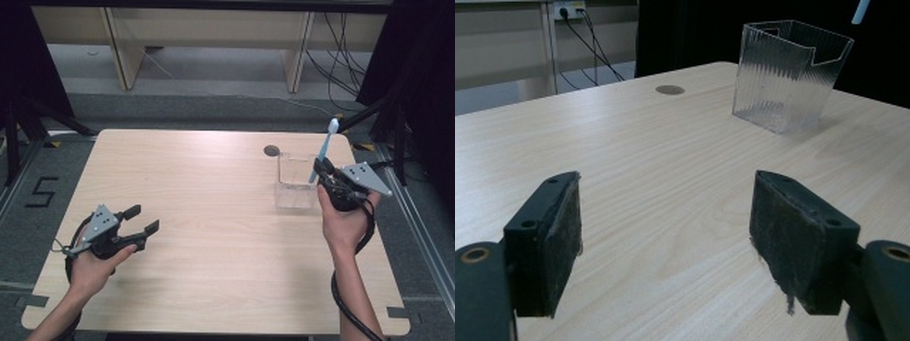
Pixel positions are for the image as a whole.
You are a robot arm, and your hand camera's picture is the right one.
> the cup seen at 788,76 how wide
Around 122mm across.
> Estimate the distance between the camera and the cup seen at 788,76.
Estimated at 347mm.
